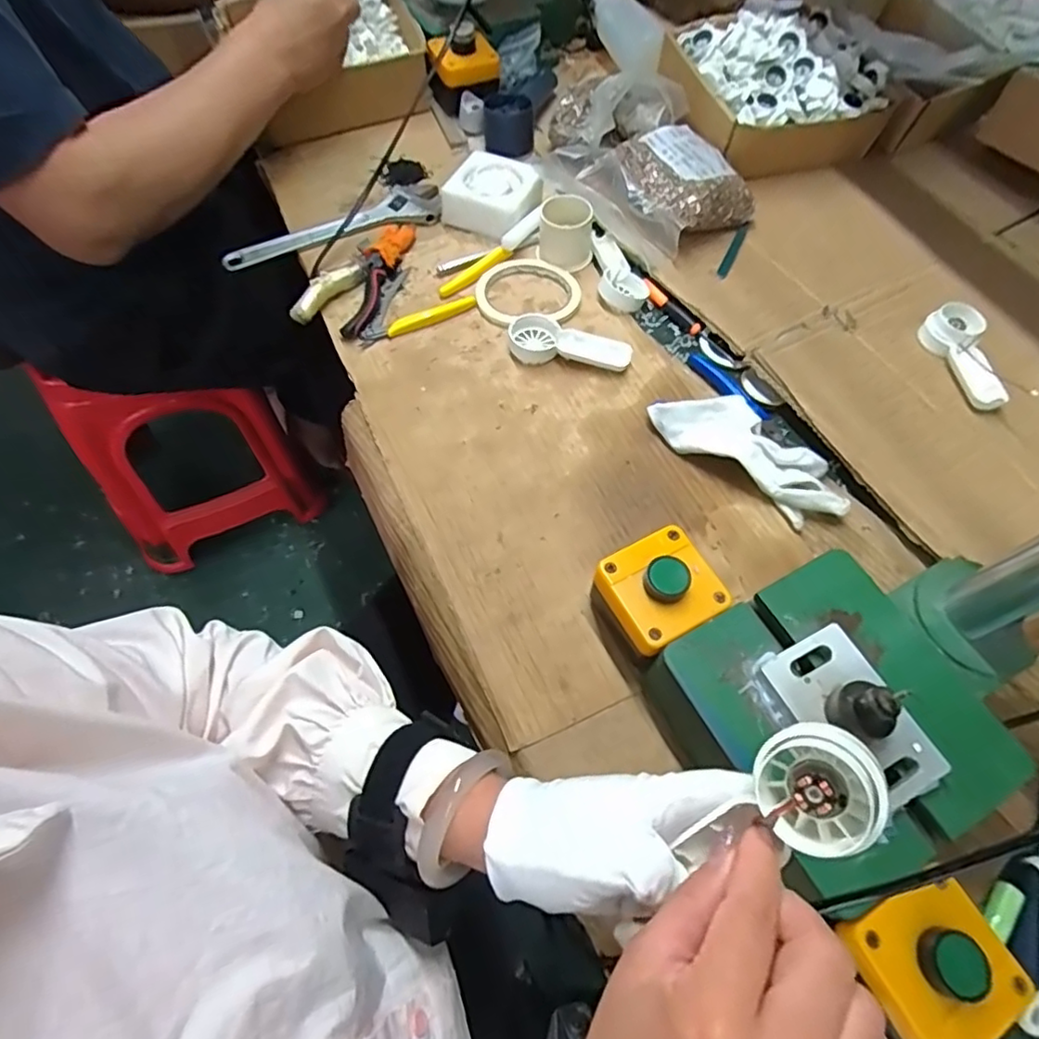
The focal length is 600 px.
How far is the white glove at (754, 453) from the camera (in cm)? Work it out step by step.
Opposite edges: (669, 401), (844, 516)
Actual span across the view ~ 17.0 cm
Span in pixels = sqrt((844 - 669)**2 + (516 - 401)**2) = 209 px
Depth = focal length * actual span / span in pixels = 600 * 17.0 / 209 = 48.8 cm
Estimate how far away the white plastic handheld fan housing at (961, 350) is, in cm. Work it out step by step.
Opposite edges: (935, 309), (1009, 400)
Actual span across the view ~ 10.5 cm
Span in pixels = sqrt((1009 - 935)**2 + (400 - 309)**2) = 117 px
Depth = focal length * actual span / span in pixels = 600 * 10.5 / 117 = 53.8 cm
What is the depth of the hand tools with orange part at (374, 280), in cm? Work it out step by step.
Opposite edges: (415, 228), (342, 337)
Actual span across the view ~ 12.7 cm
Span in pixels = sqrt((415 - 342)**2 + (337 - 228)**2) = 131 px
Depth = focal length * actual span / span in pixels = 600 * 12.7 / 131 = 58.2 cm
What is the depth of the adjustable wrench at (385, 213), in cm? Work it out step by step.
Opposite edges: (227, 254), (440, 202)
Actual span across the view ~ 22.5 cm
Span in pixels = sqrt((440 - 227)**2 + (254 - 202)**2) = 219 px
Depth = focal length * actual span / span in pixels = 600 * 22.5 / 219 = 61.6 cm
